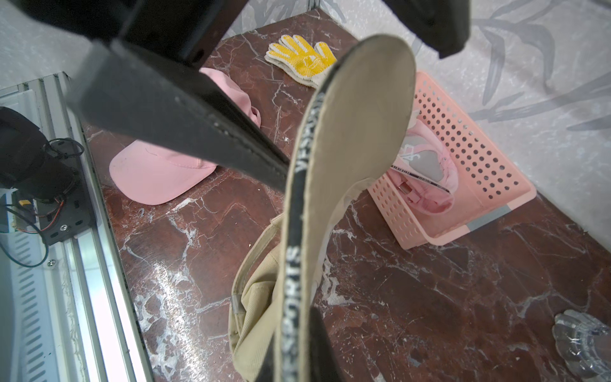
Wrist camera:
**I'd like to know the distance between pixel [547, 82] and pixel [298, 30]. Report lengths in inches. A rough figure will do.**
approx 22 inches

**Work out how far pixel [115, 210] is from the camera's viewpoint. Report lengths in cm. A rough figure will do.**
Roughly 37 centimeters from the viewpoint.

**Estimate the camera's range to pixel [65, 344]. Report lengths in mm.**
Around 290 millimeters.

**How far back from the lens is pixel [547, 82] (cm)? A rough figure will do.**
The depth is 38 centimeters.

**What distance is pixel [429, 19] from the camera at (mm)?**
Pixel [429, 19] sits about 79 millimeters away.

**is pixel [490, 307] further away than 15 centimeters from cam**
Yes

